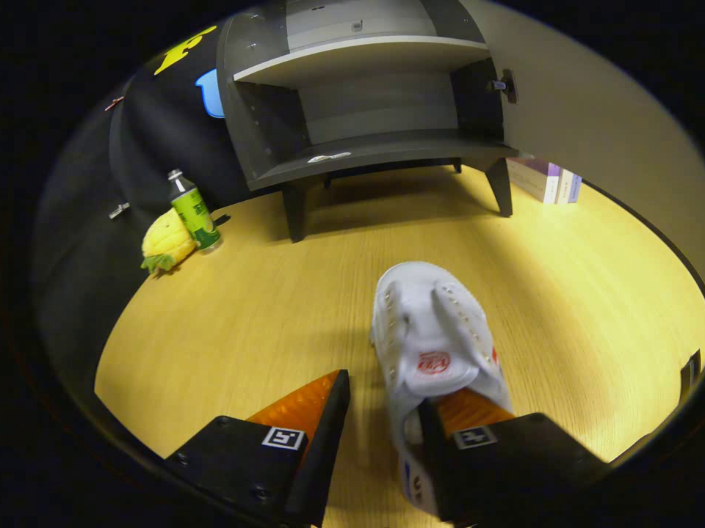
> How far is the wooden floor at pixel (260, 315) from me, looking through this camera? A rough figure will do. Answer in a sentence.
From the lens, the wooden floor at pixel (260, 315) is about 267 mm away.
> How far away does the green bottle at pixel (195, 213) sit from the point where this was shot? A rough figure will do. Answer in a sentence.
The scene depth at the green bottle at pixel (195, 213) is 408 mm.
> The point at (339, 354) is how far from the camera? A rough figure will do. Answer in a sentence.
From the look of it, the point at (339, 354) is 203 mm from the camera.
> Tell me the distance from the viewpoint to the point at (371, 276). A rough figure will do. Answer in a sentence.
From the look of it, the point at (371, 276) is 279 mm from the camera.
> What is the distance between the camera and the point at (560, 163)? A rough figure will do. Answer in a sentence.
The point at (560, 163) has a depth from the camera of 138 mm.
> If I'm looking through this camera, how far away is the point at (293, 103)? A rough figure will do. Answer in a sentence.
The point at (293, 103) sits 410 mm from the camera.
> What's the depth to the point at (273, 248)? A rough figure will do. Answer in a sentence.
The point at (273, 248) lies at roughly 388 mm from the camera.
